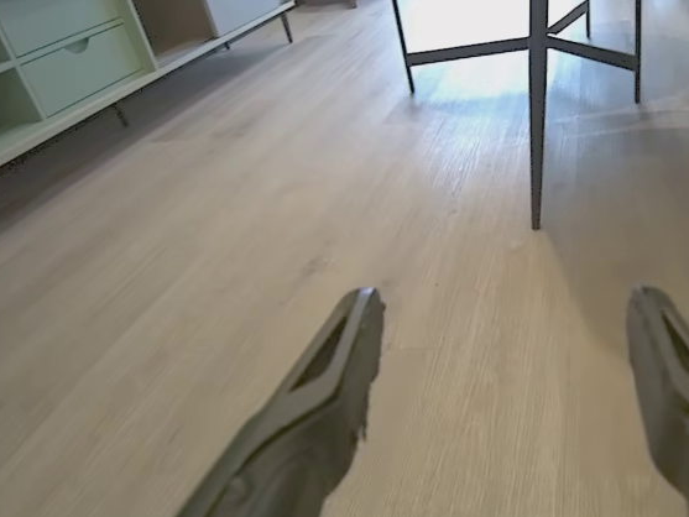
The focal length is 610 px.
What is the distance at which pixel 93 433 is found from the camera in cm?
93.8

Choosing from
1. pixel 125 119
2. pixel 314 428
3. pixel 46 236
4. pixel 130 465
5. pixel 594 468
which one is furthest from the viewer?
pixel 125 119

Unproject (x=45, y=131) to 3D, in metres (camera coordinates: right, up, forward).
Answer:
(-0.719, 0.319, 1.695)

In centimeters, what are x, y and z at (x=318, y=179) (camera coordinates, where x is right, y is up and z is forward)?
(-5.6, 18.3, 146.4)

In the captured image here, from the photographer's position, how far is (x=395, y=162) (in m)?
1.441

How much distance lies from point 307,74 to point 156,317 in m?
1.401

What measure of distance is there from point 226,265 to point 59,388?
0.324 meters

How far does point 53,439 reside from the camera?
37.65 inches

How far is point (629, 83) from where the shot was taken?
148.4 centimetres

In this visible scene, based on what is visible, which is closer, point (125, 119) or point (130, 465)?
point (130, 465)

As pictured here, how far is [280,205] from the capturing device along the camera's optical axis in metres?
1.398

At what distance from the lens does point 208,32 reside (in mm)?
2286

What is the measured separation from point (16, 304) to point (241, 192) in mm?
474

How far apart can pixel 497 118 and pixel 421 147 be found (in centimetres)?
22.6

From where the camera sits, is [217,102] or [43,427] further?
[217,102]

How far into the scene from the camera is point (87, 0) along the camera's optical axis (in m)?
1.811

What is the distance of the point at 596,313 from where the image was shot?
820 millimetres

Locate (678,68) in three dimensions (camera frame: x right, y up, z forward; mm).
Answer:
(900, 518, 1484)

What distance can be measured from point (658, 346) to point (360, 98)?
6.281 feet

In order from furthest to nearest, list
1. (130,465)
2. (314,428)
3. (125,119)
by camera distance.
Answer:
1. (125,119)
2. (130,465)
3. (314,428)

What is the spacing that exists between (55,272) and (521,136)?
3.358 ft

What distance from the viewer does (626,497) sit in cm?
58.8

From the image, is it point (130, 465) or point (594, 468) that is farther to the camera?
point (130, 465)
